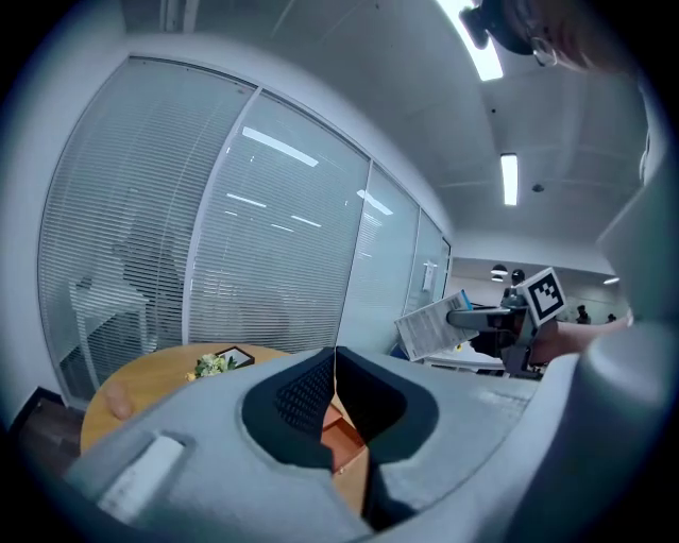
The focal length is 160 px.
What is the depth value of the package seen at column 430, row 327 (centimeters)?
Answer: It's 24.1 centimeters away.
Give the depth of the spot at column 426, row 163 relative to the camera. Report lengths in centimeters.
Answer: Around 217.5 centimeters.
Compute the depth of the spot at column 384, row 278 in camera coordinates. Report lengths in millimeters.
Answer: Close to 1665 millimeters.
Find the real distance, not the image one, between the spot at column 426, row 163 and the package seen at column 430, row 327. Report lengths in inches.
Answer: My estimate is 118.3 inches.
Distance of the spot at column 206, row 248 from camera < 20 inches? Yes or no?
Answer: No.
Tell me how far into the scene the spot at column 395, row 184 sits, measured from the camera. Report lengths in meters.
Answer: About 1.654 meters from the camera.
